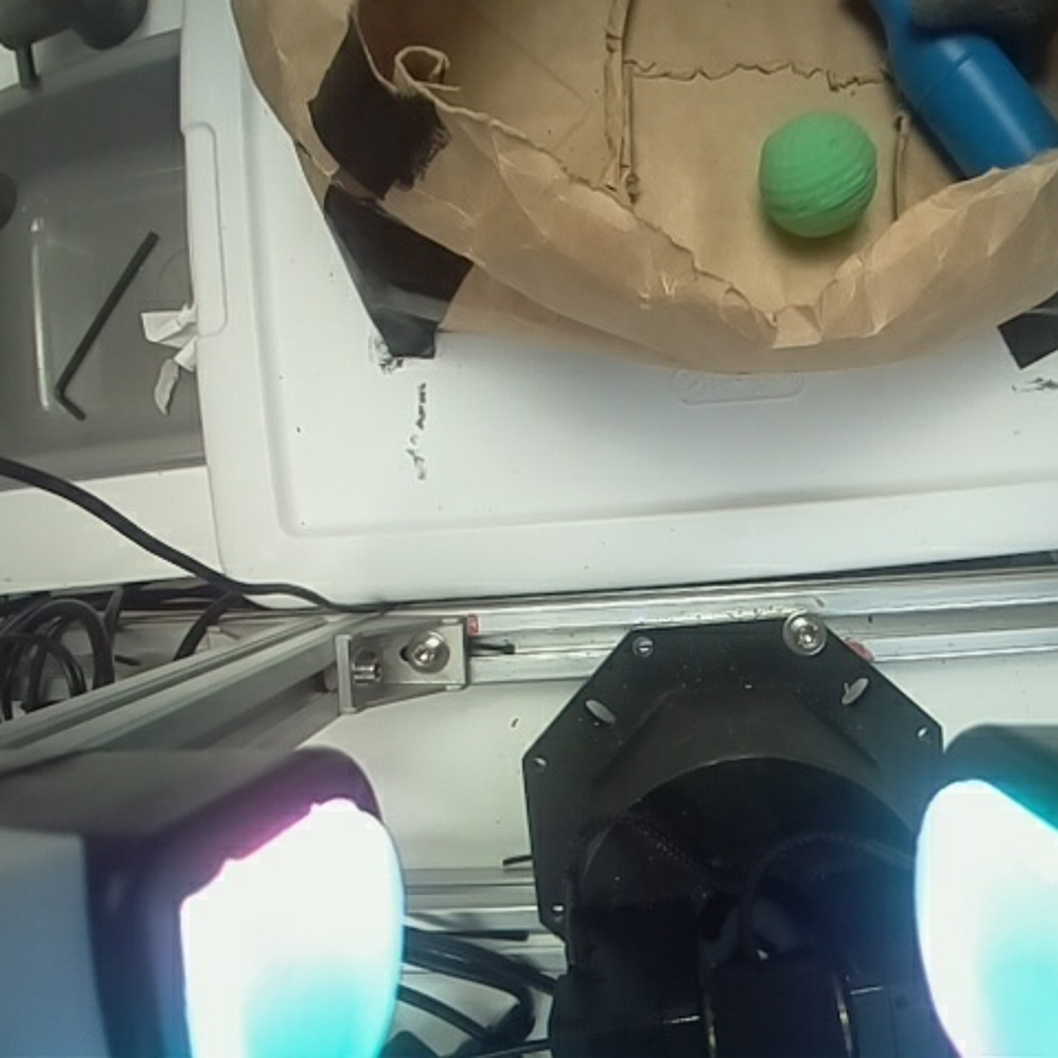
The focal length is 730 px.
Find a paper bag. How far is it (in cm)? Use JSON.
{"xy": [622, 265], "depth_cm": 15.9}
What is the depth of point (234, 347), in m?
0.298
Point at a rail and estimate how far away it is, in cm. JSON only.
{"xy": [556, 642], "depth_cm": 29.0}
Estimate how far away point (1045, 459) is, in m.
0.270
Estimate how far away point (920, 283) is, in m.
0.165
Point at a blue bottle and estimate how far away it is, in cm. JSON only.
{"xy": [966, 91], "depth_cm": 23.8}
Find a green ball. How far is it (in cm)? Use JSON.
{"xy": [816, 175], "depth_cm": 24.4}
